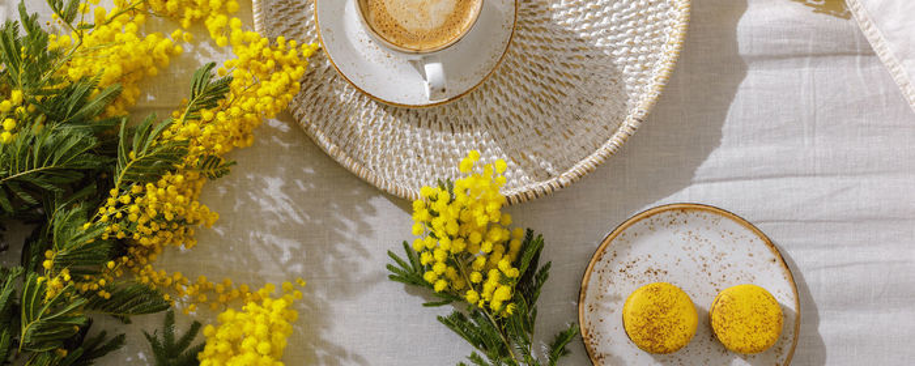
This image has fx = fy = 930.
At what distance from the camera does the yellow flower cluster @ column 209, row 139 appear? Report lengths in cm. ~54.5 cm
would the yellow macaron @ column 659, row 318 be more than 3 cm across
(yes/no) Yes
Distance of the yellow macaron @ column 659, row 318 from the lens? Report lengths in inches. ~22.1 in
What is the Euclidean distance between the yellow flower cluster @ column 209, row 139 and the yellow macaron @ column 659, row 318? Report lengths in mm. ~289 mm
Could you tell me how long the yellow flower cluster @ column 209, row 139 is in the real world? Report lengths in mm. ~162 mm
